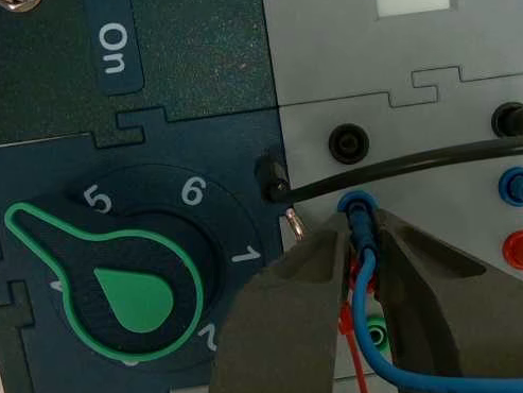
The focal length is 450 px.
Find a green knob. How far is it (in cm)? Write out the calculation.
Pixel: (115, 292)
Opposite edges: (84, 342), (110, 233)
Span in the image = √((110 − 84)² + (342 − 233)²) = 112 px
Real span ≈ 3.4 cm
Depth = focal length × real span ÷ span in the image = 450 × 3.4 ÷ 112 = 13.7 cm
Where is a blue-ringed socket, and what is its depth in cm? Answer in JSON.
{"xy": [356, 203], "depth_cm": 15.2}
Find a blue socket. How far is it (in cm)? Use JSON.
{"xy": [521, 187], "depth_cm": 14.9}
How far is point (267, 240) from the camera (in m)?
0.155
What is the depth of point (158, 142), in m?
0.150
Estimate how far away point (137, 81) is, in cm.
14.7
